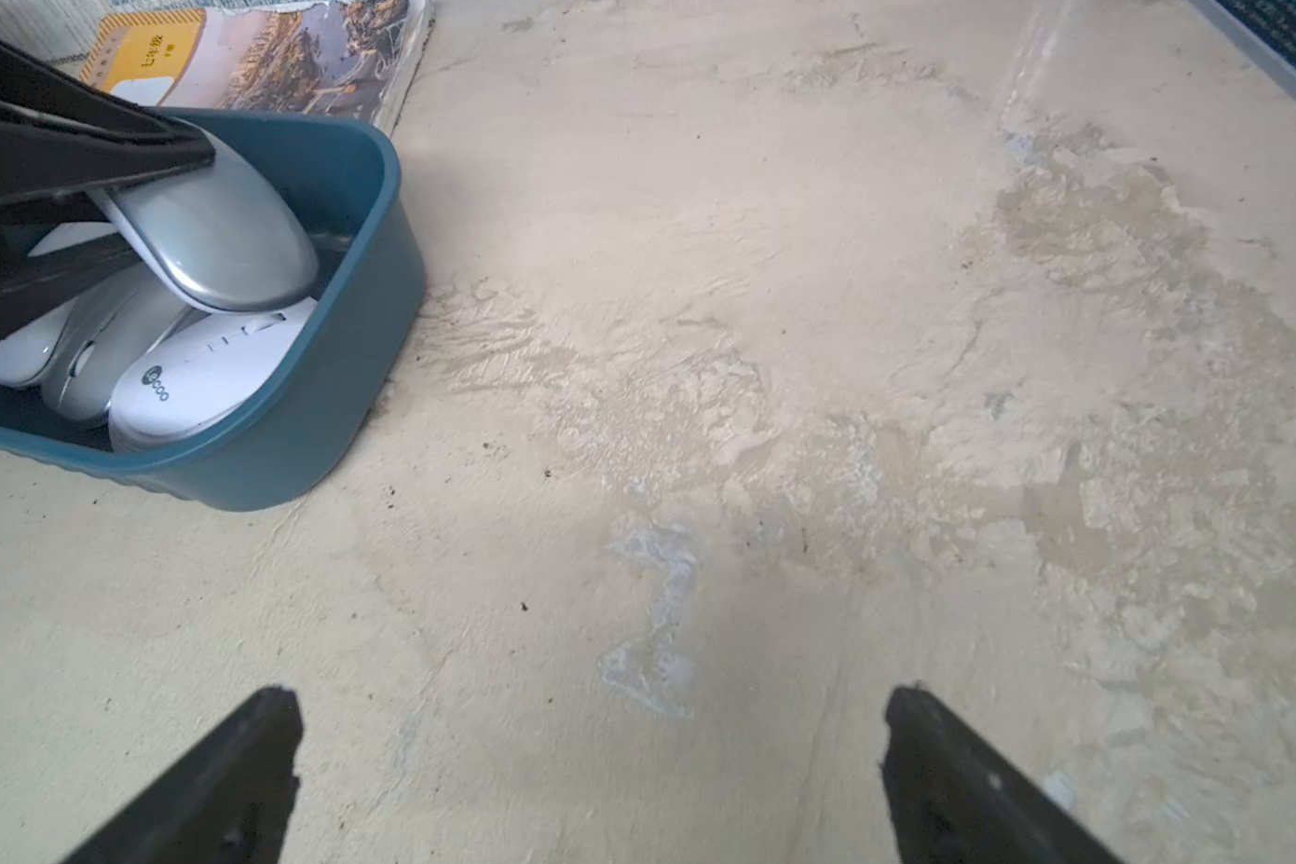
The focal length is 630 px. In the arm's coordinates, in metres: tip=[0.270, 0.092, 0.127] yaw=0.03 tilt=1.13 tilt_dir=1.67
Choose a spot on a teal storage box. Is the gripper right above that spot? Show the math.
Teal storage box: pixel (326, 418)
Going straight down, the gripper lands at: (655, 811)
Error right in the picture ≈ -0.118 m
Error up in the picture ≈ 0.117 m
Picture right, in the arm's axes = (cos(yaw), sin(yaw)) = (cos(0.03), sin(0.03)) = (1.000, 0.030)
Picture up, in the arm's axes = (-sin(yaw), cos(yaw)) = (-0.030, 1.000)
Move = error right × picture right + error up × picture up = -0.118 × (1.000, 0.030) + 0.117 × (-0.030, 1.000) = (-0.122, 0.113) m
New position = tip + move = (0.270, 0.092) + (-0.122, 0.113) = (0.148, 0.205) m
Distance to move = √((-0.122)² + 0.113²) = 0.166 m
Lined up (within 0.02 m)? 0.166 ≥ 0.02, so no
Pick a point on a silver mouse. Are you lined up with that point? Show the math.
Silver mouse: pixel (230, 244)
Going straight down, the gripper lands at: (655, 811)
Error right in the picture ≈ -0.143 m
Error up in the picture ≈ 0.160 m
Picture right, in the arm's axes = (cos(yaw), sin(yaw)) = (cos(0.03), sin(0.03)) = (1.000, 0.030)
Picture up, in the arm's axes = (-sin(yaw), cos(yaw)) = (-0.030, 1.000)
Move = error right × picture right + error up × picture up = -0.143 × (1.000, 0.030) + 0.160 × (-0.030, 1.000) = (-0.148, 0.156) m
New position = tip + move = (0.270, 0.092) + (-0.148, 0.156) = (0.122, 0.248) m
Distance to move = √((-0.148)² + 0.156²) = 0.215 m
Lined up (within 0.02 m)? 0.215 ≥ 0.02, so no
